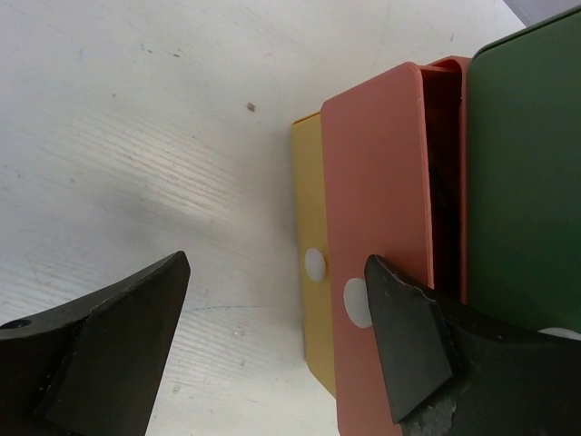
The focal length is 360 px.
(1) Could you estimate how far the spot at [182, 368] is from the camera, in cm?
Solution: 23.9 cm
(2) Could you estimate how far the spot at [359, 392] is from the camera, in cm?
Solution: 17.1 cm
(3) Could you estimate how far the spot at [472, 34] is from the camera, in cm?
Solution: 31.8 cm
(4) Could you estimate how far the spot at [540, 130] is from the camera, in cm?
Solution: 9.6 cm
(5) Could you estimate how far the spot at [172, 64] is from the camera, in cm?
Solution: 21.8 cm
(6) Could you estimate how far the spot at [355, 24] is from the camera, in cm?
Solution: 26.8 cm
